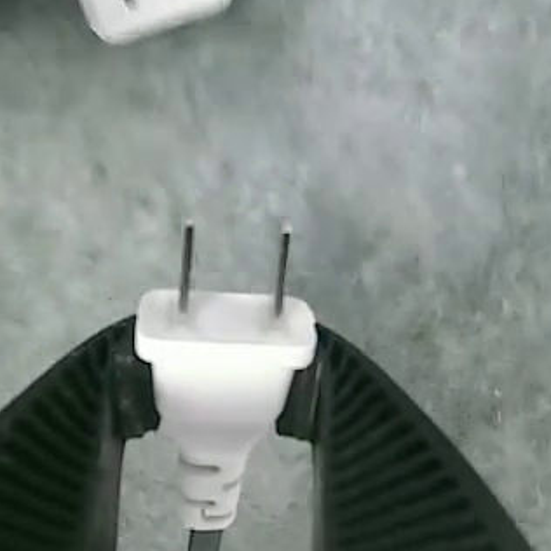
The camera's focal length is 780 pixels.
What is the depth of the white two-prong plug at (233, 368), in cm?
12.3
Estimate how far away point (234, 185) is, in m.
0.195
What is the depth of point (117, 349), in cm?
12.1
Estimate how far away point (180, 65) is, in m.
0.184
